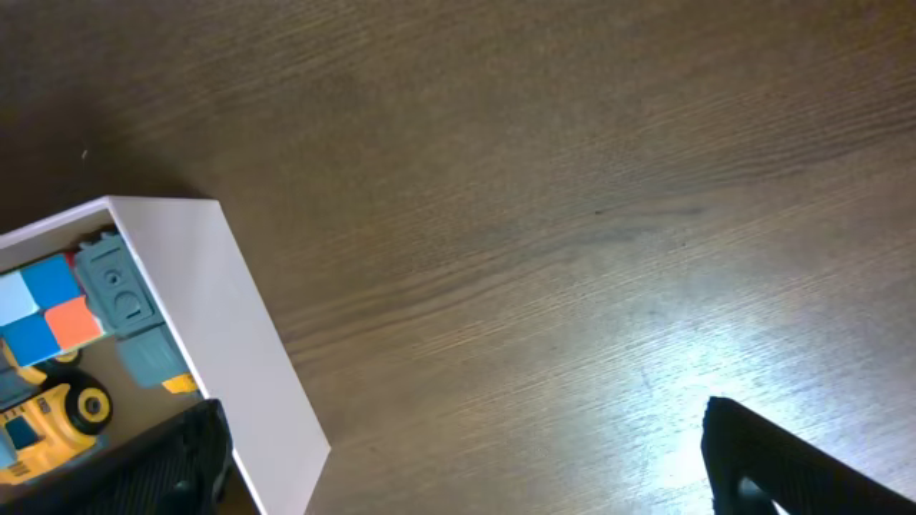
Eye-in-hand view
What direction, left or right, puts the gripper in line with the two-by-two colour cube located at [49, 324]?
left
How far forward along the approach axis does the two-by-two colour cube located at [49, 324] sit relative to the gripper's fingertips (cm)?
14.1
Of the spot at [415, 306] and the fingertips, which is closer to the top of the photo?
the spot at [415, 306]
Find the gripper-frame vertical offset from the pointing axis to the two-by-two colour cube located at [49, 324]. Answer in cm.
6.8 down
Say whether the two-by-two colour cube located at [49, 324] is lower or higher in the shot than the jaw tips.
higher
